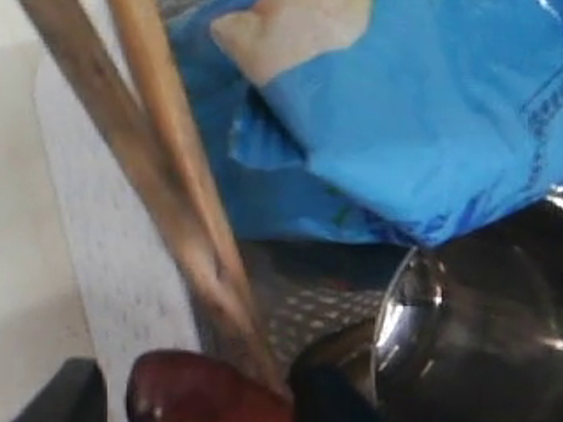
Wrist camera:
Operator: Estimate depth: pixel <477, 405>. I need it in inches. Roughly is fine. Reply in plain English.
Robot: Roughly 9in from the viewpoint.
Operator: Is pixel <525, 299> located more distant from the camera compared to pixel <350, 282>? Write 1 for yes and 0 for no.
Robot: 1
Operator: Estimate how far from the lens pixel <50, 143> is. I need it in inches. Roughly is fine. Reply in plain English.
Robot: Somewhere near 8in.
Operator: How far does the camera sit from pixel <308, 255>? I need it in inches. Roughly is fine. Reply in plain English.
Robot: It's roughly 8in from the lens.
